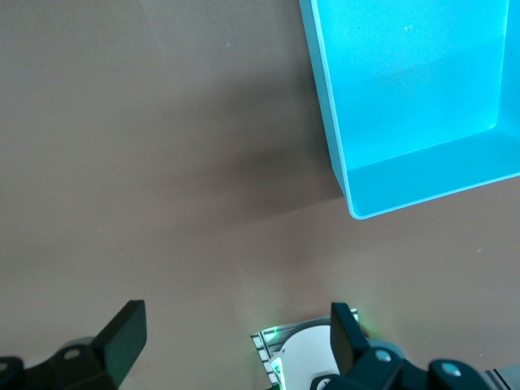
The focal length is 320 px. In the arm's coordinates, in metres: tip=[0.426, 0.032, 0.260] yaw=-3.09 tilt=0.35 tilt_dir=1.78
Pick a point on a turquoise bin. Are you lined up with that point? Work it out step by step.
Turquoise bin: at (418, 76)
Spot straight below the gripper: (238, 151)
Offset right in the image ≈ 0.216 m
Offset up in the image ≈ 0.088 m
Image right, in the arm's axes = (cos(yaw), sin(yaw)) = (cos(-3.09), sin(-3.09)) = (-0.999, -0.052)
Image up, in the arm's axes = (-sin(yaw), cos(yaw)) = (0.052, -0.999)
Move = offset right × image right + offset up × image up = 0.216 × (-0.999, -0.052) + 0.088 × (0.052, -0.999) = (-0.211, -0.099) m
Goal = tip + move = (0.426, 0.032) + (-0.211, -0.099) = (0.215, -0.067) m
Distance to move = √((-0.211)² + (-0.099)²) = 0.233 m
Lined up (within 0.02 m)? 0.233 ≥ 0.02, so no
